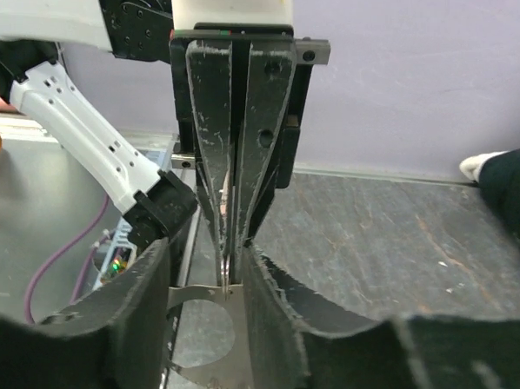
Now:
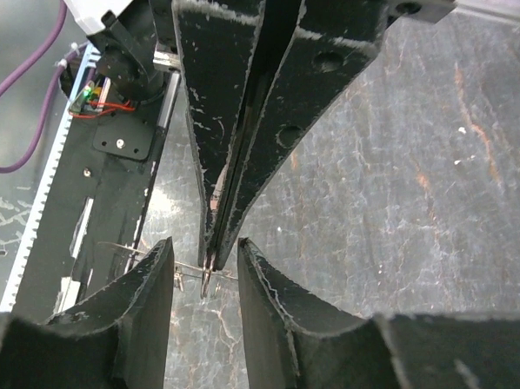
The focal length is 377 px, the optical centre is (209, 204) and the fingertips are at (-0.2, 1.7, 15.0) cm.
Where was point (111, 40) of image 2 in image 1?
[141, 211]
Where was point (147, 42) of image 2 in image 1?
[168, 209]
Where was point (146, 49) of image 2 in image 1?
[167, 213]
